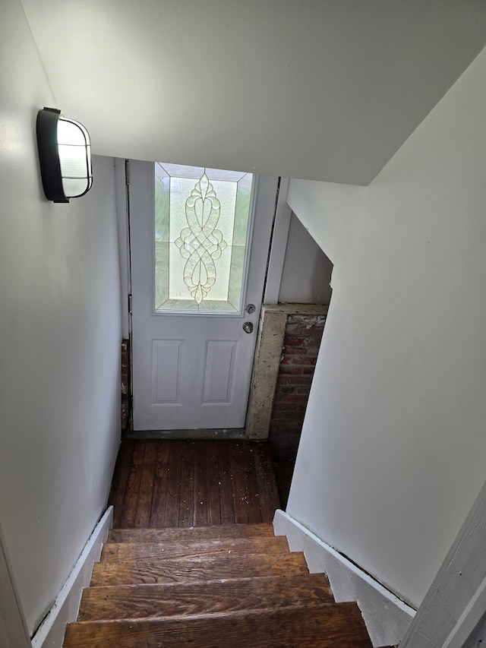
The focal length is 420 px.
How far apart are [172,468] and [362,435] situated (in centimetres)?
179

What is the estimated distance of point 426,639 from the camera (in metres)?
0.86

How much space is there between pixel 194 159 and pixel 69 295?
0.57 m

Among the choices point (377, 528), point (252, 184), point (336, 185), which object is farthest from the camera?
point (252, 184)

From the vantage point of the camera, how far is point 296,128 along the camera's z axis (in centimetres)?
113

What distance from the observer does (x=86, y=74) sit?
974mm

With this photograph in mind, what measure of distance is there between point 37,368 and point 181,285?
4.99 ft

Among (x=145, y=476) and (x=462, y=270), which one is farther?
(x=145, y=476)

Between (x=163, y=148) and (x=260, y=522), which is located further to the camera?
(x=260, y=522)

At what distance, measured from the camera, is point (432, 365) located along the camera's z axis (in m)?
0.95

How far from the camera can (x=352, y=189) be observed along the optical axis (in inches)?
56.2

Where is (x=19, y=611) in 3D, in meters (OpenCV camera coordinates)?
(-0.47, 0.60, 0.87)

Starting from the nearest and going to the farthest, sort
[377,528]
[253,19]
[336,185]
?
1. [253,19]
2. [377,528]
3. [336,185]

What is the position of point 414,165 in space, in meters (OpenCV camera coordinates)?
(0.44, -0.41, 1.06)

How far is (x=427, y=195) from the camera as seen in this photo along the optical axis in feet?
3.29

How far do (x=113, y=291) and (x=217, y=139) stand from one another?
4.04ft

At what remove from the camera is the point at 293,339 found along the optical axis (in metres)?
2.68

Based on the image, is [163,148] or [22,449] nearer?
[22,449]

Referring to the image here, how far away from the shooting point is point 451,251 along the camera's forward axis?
0.90m

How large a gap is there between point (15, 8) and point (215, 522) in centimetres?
244

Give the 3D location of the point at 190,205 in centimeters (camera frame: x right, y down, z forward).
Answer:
(-28, -64, 225)

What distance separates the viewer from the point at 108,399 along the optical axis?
2.23 meters

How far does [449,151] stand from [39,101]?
0.91 meters
